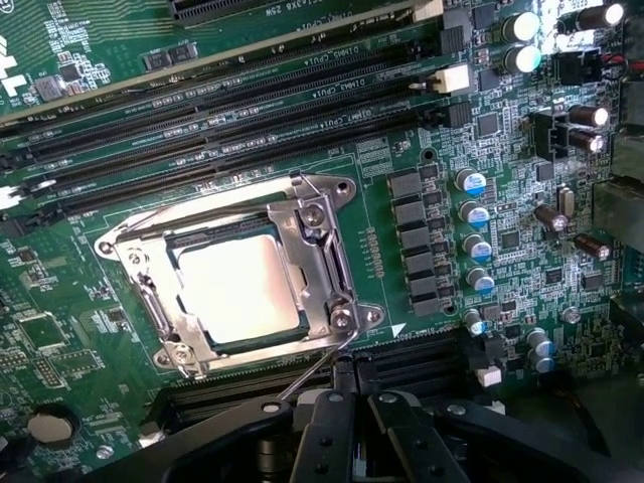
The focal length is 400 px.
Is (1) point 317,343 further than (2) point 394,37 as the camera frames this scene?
Yes

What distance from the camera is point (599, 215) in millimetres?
146

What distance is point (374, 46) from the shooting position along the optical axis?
124 mm

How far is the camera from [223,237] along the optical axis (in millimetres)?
145

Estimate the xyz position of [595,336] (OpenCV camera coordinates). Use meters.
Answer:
(0.120, 0.040, 0.172)

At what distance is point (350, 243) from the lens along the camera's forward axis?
6.01 inches

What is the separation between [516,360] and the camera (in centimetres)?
17.6

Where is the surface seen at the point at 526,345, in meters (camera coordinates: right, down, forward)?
(0.091, 0.044, 0.174)

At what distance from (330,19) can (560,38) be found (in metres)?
0.074

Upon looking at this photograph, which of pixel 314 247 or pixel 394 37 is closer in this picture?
pixel 394 37

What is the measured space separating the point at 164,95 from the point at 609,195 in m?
0.157

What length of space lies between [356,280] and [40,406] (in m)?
0.161

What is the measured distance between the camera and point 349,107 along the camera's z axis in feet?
0.425

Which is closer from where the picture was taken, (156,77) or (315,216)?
(156,77)

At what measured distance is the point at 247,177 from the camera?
141 millimetres

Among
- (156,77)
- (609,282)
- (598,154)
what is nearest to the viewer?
(156,77)

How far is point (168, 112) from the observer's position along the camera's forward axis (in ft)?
0.430

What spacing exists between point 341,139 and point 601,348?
150 millimetres

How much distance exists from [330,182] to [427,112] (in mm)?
40

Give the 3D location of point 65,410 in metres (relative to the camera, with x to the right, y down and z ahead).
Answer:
(-0.121, 0.078, 0.185)

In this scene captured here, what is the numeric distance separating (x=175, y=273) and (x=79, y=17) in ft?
0.289

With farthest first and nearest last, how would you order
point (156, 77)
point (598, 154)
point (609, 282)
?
point (609, 282) → point (598, 154) → point (156, 77)

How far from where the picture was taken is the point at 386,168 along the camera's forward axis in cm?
14.1
